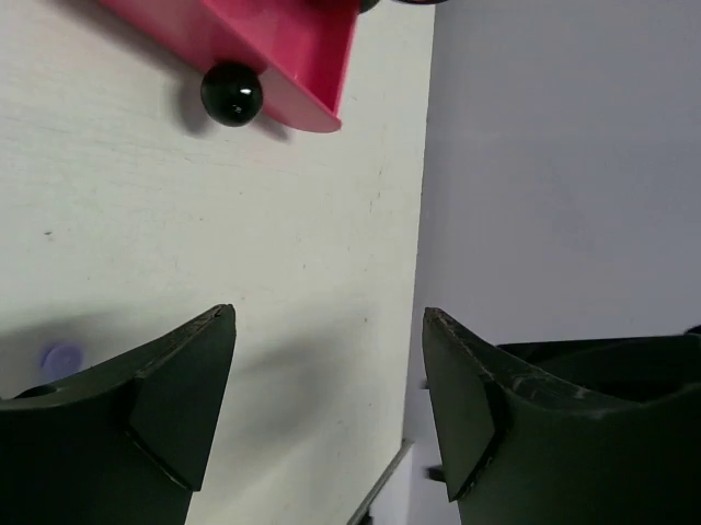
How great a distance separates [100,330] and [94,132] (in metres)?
0.086

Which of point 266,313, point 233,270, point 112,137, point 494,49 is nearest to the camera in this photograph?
point 112,137

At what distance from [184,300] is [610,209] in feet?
1.830

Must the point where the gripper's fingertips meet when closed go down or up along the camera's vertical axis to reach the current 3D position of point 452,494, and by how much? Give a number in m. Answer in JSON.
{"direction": "down", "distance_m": 0.040}

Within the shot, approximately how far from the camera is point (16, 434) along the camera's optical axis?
5.3 cm

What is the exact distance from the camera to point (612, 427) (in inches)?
1.76

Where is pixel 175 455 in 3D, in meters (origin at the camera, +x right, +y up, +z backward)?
(-0.039, -0.044, -0.100)

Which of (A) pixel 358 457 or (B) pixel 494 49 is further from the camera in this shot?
(B) pixel 494 49

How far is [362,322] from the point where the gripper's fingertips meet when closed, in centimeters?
32.5

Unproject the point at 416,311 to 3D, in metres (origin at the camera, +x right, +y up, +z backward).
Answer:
(0.118, -0.071, -0.683)

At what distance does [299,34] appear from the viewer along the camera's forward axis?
0.282 meters

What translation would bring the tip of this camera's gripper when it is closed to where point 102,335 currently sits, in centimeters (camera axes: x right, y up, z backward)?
(-10.3, -1.4, -4.3)

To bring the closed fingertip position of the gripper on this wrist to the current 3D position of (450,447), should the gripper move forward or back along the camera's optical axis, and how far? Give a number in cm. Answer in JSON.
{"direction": "back", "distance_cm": 4.1}

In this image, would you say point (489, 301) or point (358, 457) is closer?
point (358, 457)

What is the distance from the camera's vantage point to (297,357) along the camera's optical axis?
0.352 m

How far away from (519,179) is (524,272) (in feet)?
0.438

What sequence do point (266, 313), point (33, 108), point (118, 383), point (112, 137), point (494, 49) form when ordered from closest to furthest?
point (118, 383) < point (33, 108) < point (112, 137) < point (266, 313) < point (494, 49)

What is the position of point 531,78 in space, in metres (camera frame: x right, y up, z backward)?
(0.264, 0.263, -0.594)

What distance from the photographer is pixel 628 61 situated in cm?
54.1

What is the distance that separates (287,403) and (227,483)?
0.077m

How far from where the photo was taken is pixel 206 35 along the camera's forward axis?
0.185 m

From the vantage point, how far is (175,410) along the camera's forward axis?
0.100 m

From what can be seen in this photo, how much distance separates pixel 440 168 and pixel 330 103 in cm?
41.1

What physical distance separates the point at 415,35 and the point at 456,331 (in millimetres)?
522

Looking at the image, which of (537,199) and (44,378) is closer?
(44,378)

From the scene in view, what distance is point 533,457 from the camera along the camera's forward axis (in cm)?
6.1

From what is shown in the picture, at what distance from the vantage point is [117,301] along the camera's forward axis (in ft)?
0.649
